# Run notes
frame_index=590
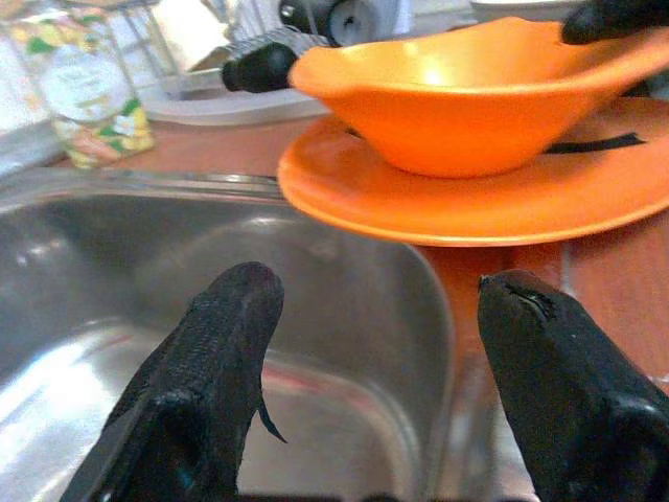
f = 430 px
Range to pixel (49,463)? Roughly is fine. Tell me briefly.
Estimated at 314 mm.
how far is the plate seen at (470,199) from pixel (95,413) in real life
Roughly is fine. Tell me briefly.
It's about 337 mm.
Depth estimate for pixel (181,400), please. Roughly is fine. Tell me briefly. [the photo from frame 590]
Looks like 58 mm.
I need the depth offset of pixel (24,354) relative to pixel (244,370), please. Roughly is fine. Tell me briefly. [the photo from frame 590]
About 284 mm further away.
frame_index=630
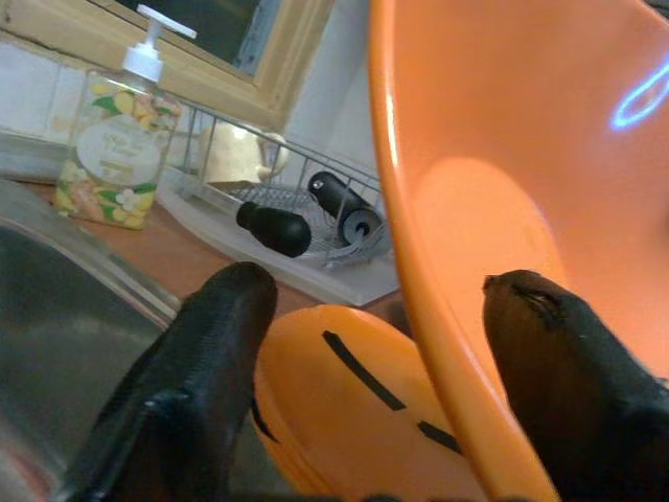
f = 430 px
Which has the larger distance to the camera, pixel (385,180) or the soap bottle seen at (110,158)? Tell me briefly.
The more distant is the soap bottle seen at (110,158).
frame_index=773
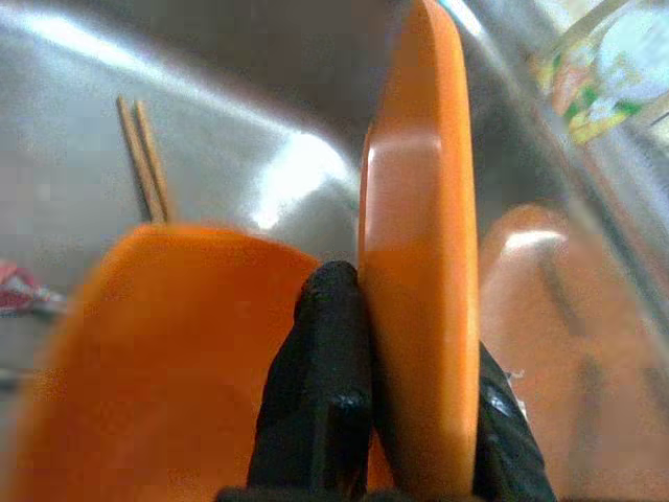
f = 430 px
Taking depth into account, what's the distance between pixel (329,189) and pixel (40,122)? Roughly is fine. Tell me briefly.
Approximately 191 mm.
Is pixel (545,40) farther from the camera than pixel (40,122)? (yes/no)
yes
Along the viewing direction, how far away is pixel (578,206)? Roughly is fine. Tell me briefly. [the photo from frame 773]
Somewhere near 249 mm.
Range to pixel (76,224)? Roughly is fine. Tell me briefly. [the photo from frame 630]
334 mm.
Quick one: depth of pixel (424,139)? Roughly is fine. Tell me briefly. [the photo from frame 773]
About 67 mm.
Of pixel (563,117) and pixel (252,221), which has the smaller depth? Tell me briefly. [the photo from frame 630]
Pixel (563,117), I think.
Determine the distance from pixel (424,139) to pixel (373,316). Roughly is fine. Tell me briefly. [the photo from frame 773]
31 mm
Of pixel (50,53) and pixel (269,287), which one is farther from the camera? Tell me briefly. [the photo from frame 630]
Probably pixel (50,53).
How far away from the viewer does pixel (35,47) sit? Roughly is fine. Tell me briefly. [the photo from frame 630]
About 384 mm.
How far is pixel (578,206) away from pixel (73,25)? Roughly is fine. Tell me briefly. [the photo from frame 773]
About 299 mm, straight-line.
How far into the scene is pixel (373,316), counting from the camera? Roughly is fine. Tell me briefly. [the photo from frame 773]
Pixel (373,316) sits about 76 mm away.
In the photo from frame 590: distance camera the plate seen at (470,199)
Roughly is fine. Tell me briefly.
201 mm or so.
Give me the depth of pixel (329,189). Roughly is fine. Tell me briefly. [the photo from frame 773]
337 mm, roughly.
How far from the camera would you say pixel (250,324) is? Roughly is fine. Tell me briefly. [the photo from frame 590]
Maybe 78 mm.
